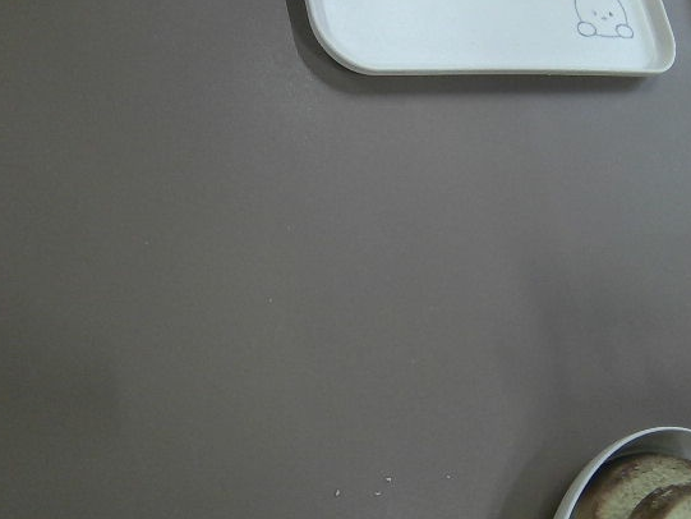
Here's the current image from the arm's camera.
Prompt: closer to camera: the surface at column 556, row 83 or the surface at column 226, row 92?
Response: the surface at column 226, row 92

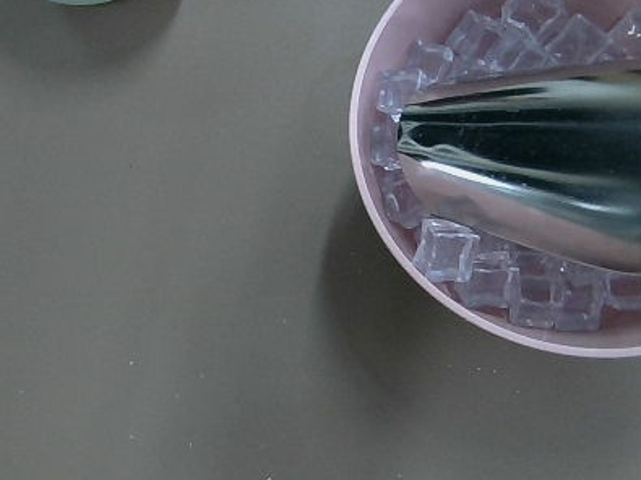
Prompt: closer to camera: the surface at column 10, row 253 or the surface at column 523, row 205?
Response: the surface at column 523, row 205

